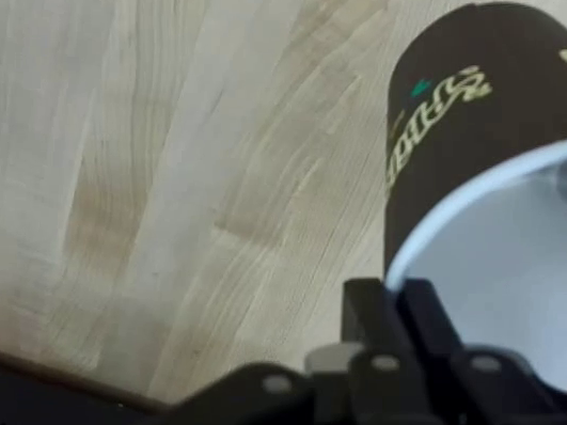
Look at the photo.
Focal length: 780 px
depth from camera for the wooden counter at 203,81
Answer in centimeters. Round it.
approximately 41 centimetres

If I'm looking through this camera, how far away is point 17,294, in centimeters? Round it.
approximately 54 centimetres

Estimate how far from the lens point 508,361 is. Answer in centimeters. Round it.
approximately 13 centimetres

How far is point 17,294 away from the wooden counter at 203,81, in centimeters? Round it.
approximately 23 centimetres

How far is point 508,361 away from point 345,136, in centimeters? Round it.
approximately 30 centimetres

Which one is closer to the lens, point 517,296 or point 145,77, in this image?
point 517,296

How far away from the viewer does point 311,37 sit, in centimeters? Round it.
approximately 39 centimetres

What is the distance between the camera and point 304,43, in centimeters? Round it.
approximately 39 centimetres

